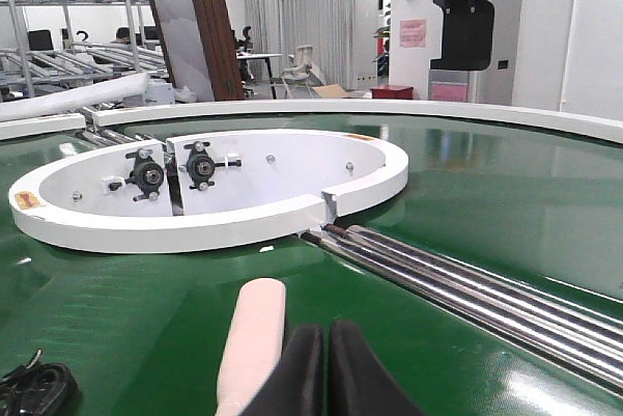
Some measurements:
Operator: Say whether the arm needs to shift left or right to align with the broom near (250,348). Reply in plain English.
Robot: Hmm, left.
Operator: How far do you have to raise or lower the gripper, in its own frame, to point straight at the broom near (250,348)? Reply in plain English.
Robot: The gripper should go 119 mm down.
